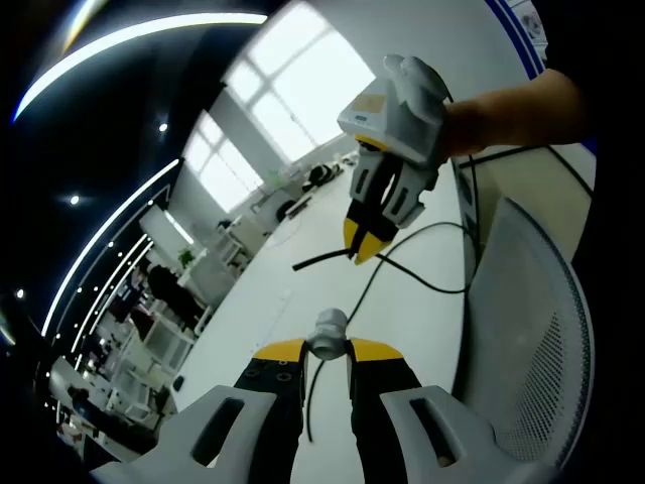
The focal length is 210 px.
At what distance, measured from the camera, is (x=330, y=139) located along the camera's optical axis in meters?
2.427

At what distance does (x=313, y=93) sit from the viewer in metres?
2.043

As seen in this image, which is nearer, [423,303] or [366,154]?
[366,154]

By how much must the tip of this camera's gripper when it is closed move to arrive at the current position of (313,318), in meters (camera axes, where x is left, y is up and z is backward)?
(0.039, -0.160, -0.476)

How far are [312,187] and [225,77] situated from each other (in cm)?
235.5

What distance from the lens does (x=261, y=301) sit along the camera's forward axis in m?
0.840

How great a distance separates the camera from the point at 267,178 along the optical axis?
3188mm

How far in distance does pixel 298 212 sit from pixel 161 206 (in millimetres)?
5446

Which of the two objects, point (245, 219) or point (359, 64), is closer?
point (359, 64)

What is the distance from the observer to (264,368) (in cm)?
7.2

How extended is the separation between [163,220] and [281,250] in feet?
16.432

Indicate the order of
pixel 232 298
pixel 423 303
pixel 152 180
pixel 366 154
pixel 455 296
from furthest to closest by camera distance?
pixel 152 180, pixel 232 298, pixel 423 303, pixel 455 296, pixel 366 154

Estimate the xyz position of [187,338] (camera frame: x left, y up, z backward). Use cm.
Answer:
(156.3, -108.0, -186.3)

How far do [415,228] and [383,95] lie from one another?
0.552 m

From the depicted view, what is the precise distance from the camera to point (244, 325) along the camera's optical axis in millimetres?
782

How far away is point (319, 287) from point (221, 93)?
3.232 metres

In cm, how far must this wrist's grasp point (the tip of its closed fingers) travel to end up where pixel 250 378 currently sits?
6.1

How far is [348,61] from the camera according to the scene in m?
1.644

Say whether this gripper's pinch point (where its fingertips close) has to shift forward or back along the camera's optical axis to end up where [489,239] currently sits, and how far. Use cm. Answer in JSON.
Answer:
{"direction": "forward", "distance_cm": 14.6}

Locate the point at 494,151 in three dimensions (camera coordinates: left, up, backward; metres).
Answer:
(-1.865, 1.009, -1.653)

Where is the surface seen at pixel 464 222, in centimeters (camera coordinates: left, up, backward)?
(-39.3, 5.8, -51.4)

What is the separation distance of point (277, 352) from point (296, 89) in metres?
2.750

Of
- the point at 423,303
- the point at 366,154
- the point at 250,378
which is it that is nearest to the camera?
the point at 250,378

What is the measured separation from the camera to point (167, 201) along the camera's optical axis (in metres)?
4.755

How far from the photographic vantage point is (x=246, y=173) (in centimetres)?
328.8

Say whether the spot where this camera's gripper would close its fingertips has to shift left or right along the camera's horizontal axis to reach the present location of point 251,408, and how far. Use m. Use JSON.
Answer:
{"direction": "left", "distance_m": 0.025}
